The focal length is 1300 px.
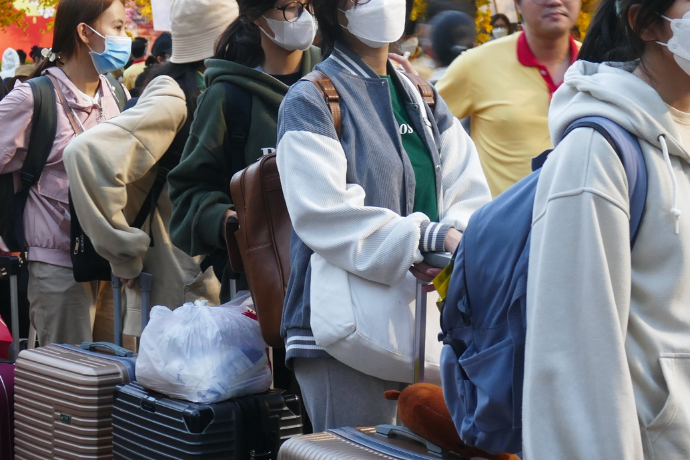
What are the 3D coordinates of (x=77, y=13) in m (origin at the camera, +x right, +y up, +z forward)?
(-0.94, 0.76, 4.58)

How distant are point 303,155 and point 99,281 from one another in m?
1.98

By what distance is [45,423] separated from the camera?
3841mm

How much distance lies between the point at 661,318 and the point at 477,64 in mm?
2441

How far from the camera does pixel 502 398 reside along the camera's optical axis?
2.20m

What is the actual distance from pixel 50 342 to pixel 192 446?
1.41 metres

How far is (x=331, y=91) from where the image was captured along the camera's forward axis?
3.03 metres

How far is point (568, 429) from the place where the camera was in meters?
2.00

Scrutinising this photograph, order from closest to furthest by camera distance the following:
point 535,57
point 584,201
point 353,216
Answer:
point 584,201
point 353,216
point 535,57

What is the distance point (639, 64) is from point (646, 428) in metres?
0.65

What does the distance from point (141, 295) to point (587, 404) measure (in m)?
2.57

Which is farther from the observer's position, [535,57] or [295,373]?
[535,57]

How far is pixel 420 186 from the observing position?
320 centimetres

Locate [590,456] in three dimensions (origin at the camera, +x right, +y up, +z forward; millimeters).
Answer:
(377, -348, 1985)

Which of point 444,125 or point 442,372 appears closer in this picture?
point 442,372

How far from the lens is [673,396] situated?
6.70 ft

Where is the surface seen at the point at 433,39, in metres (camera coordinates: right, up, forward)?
(0.50, 1.09, 7.41)

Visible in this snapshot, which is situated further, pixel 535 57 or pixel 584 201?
pixel 535 57

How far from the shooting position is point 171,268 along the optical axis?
436 cm

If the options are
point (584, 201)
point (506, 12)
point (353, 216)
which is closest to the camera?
point (584, 201)

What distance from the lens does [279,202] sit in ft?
10.8

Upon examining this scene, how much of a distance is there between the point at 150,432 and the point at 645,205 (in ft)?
5.65

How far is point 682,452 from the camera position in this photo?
81.5 inches
